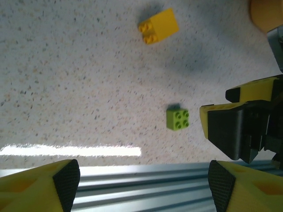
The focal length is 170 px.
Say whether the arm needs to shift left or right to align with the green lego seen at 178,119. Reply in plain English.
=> The green lego seen at 178,119 is positioned to the gripper's right.
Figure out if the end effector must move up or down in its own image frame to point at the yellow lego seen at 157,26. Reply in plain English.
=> Judging by the wrist camera, the tool tip reaches alignment with the yellow lego seen at 157,26 by moving up.
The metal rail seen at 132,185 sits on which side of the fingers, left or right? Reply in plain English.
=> The lateral correction needed for the metal rail seen at 132,185 is to the left.
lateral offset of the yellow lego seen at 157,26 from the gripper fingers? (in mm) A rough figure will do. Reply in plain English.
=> Taken left-right from the claw, the yellow lego seen at 157,26 is located 16 mm right.
